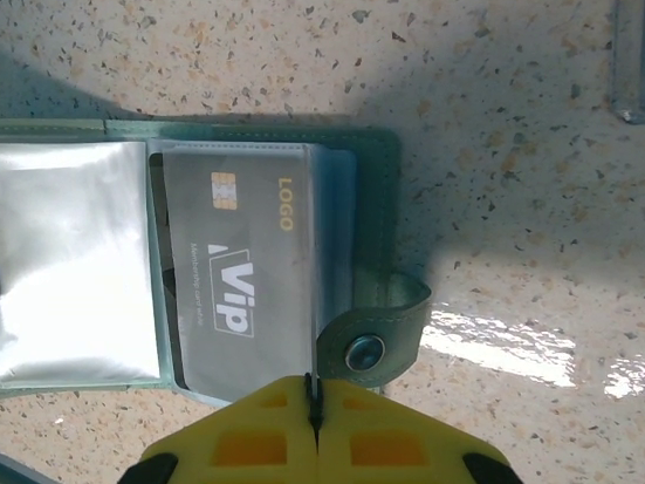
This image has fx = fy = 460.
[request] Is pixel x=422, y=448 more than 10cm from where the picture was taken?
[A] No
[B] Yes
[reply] A
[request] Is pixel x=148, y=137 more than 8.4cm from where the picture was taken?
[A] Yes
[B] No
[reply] A
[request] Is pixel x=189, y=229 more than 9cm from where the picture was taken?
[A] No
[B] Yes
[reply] B
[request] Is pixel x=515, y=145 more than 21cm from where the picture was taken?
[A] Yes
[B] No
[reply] B
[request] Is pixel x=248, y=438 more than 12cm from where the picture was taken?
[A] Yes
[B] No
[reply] B
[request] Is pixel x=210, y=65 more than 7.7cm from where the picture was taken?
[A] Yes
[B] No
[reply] A
